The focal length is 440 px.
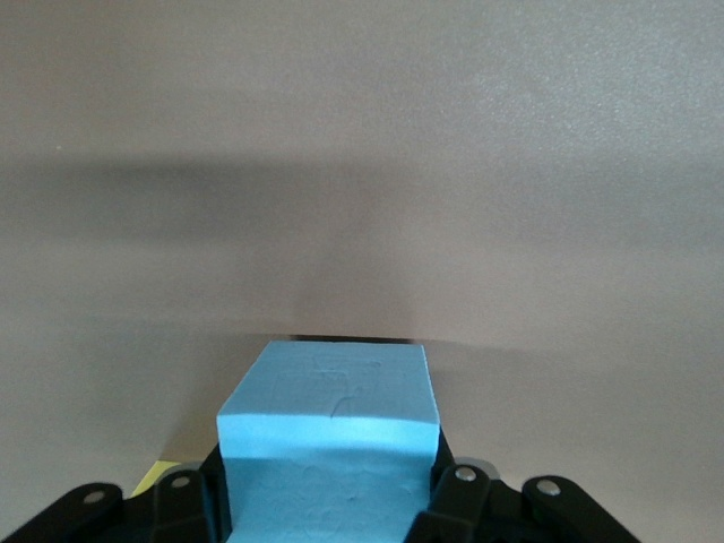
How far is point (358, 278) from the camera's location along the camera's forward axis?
0.567ft

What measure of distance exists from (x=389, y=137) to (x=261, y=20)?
0.059 metres

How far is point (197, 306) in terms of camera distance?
180 mm

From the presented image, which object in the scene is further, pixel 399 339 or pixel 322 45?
pixel 399 339

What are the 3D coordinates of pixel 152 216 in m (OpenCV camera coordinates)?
(-0.084, -0.022, 0.173)

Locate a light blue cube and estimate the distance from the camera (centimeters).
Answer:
(329, 434), 11.4 centimeters

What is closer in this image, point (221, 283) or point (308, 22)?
point (308, 22)

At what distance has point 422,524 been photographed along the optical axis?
8.7 centimetres

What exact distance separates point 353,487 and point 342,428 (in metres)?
0.017

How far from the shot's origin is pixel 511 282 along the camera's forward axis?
17.0 cm

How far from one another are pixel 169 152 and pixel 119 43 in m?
0.040

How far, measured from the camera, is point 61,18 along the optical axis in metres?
0.155

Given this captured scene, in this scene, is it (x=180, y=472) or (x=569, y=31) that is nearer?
(x=180, y=472)

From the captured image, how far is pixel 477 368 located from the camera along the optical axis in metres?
0.182

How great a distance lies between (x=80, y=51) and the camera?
0.157 meters

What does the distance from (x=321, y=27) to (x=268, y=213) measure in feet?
0.223

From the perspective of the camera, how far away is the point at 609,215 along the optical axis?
16.0cm

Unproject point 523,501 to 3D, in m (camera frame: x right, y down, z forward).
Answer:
(0.039, 0.056, 0.107)
